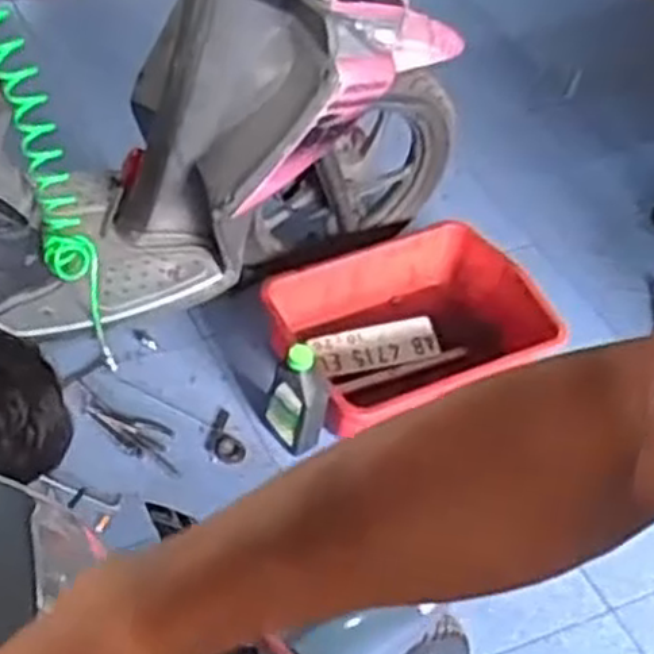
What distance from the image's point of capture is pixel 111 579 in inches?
13.21

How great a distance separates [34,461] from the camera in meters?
1.084

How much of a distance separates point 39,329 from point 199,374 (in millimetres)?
483

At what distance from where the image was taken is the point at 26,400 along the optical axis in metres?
1.107

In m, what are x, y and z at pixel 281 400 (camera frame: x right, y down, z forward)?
(-0.090, 0.139, 1.834)

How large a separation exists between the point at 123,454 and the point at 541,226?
3.798 ft

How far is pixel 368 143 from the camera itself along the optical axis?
6.697 feet

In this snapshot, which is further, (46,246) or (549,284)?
(549,284)

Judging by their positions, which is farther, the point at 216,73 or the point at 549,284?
the point at 549,284

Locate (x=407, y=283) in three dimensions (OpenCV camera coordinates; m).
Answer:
(0.158, -0.087, 2.165)

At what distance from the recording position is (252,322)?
2.070 meters

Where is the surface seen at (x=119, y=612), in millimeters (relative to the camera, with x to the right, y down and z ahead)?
(-71, 98, 320)

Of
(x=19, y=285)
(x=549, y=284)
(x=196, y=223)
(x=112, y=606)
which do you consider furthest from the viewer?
(x=549, y=284)

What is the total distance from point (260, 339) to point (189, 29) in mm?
648

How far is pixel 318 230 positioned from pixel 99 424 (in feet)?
2.082

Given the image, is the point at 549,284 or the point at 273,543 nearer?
the point at 273,543

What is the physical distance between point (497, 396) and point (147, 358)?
1639 mm

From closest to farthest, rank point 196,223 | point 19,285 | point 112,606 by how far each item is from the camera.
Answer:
point 112,606 → point 19,285 → point 196,223

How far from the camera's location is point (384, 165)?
209.8 centimetres

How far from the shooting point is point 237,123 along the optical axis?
66.21 inches

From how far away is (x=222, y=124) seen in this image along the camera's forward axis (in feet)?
5.523

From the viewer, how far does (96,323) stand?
166.2cm

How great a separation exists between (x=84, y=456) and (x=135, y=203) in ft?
1.603
